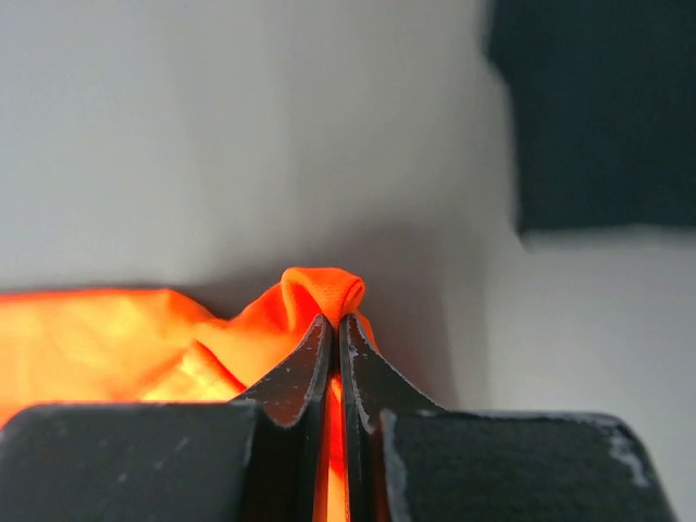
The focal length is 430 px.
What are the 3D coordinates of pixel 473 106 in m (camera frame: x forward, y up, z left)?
(0.143, 0.054, -0.042)

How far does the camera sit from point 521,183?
0.144 metres

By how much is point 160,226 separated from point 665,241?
0.209m

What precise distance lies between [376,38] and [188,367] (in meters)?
0.156

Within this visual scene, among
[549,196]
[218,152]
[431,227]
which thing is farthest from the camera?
[218,152]

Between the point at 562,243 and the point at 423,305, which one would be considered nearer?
the point at 562,243

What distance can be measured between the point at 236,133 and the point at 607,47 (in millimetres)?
135

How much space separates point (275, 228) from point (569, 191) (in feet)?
0.376

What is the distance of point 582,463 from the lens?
31 millimetres

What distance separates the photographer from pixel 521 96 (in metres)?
0.135

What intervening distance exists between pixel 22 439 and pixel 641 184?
0.497 feet

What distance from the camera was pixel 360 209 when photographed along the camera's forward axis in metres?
0.169

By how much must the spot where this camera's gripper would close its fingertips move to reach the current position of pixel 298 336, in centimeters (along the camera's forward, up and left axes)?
(1.0, -0.7, 1.5)

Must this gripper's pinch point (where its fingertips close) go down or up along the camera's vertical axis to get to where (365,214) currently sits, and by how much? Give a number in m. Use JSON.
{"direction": "up", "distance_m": 0.040}

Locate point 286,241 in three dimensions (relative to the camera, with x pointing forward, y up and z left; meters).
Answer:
(0.186, 0.010, 0.027)

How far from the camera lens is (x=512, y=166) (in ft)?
0.473

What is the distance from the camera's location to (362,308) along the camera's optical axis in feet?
0.593

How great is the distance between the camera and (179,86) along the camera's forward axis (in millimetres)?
184

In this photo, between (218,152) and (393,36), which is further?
(218,152)

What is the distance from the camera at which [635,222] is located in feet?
0.436

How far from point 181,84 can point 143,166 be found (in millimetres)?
46

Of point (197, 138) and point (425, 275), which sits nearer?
point (425, 275)

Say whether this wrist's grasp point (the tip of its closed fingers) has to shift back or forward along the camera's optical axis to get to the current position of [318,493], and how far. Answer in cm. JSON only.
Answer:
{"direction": "back", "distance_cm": 8.5}

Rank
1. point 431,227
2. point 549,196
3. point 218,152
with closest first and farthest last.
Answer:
point 549,196
point 431,227
point 218,152

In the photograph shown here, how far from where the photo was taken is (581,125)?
5.02 inches

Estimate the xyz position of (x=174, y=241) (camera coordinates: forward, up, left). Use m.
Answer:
(0.210, 0.011, 0.086)

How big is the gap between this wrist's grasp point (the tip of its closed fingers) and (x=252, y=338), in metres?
0.039
